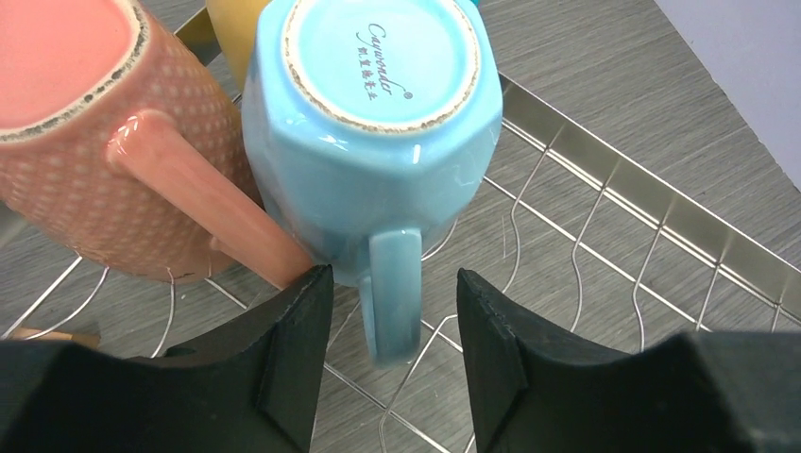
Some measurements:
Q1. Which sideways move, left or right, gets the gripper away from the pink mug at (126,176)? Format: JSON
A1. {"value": "right"}

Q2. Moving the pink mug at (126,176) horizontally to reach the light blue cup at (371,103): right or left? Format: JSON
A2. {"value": "right"}

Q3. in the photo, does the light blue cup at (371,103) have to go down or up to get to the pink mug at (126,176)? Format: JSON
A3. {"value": "down"}

